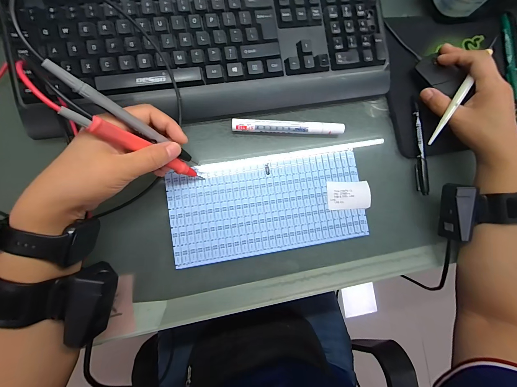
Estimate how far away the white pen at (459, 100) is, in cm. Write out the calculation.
Edges: (490, 48), (428, 145)
Actual size across the view ≈ 14.4 cm
Size in the image = √((490 - 428)² + (145 - 48)²) = 115 px
Focal length ≈ 240 px
Depth = focal length · actual size / size in the image = 240 · 14.4 / 115 = 30.1 cm
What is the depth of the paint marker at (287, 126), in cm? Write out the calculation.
Edges: (231, 125), (345, 129)
Actual size across the view ≈ 14.4 cm
Size in the image = √((345 - 231)² + (129 - 125)²) = 114 px
Depth = focal length · actual size / size in the image = 240 · 14.4 / 114 = 30.3 cm
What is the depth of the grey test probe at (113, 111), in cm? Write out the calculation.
Edges: (41, 62), (191, 160)
Actual size across the view ≈ 15.8 cm
Size in the image = √((191 - 41)² + (160 - 62)²) = 179 px
Depth = focal length · actual size / size in the image = 240 · 15.8 / 179 = 21.2 cm
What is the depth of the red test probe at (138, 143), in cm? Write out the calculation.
Edges: (60, 108), (202, 178)
Actual size across the view ≈ 15.2 cm
Size in the image = √((202 - 60)² + (178 - 108)²) = 158 px
Depth = focal length · actual size / size in the image = 240 · 15.2 / 158 = 23.1 cm
